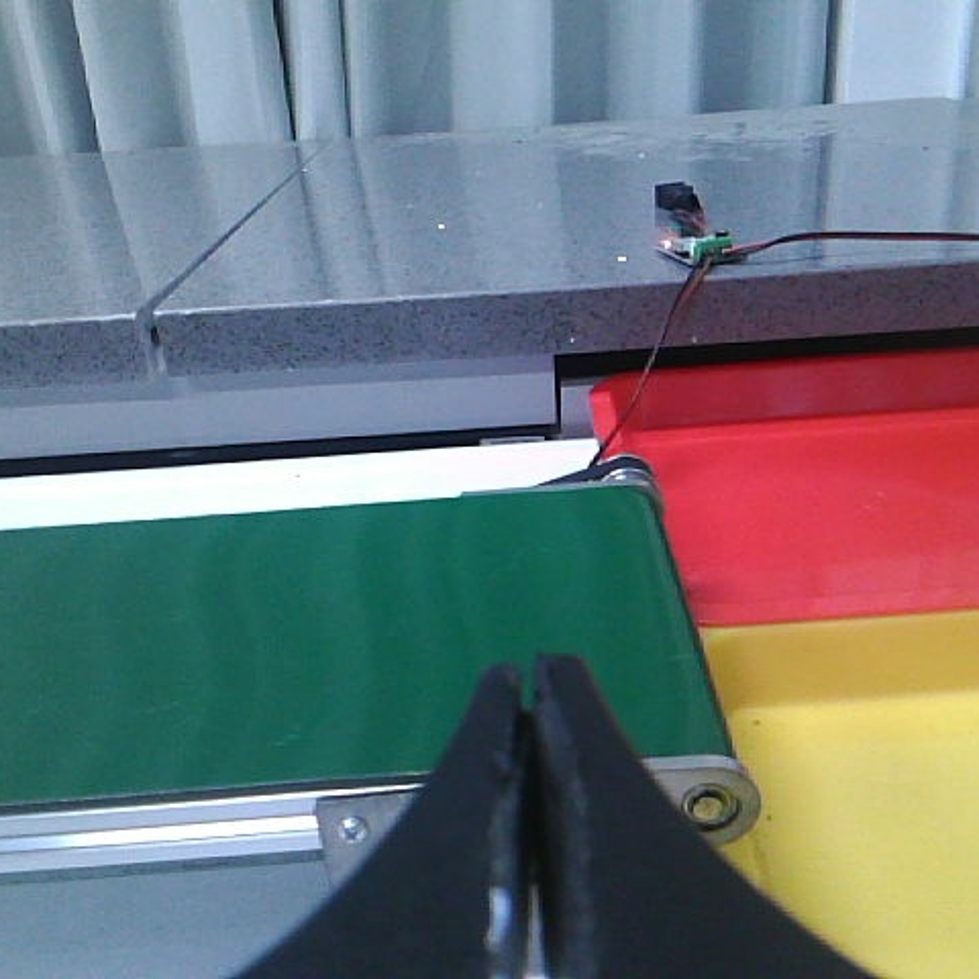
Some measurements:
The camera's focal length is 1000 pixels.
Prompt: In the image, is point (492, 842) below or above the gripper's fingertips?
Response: Below

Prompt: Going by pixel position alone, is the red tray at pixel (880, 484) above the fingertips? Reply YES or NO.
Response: YES

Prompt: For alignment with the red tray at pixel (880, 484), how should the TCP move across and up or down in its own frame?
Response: Right by 18.1 cm, then down by 12.2 cm

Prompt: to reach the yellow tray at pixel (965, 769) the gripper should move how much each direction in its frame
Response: Right by 14.6 cm, then down by 14.5 cm, then forward by 18.8 cm

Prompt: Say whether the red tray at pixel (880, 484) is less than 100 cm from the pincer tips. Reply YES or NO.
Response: YES

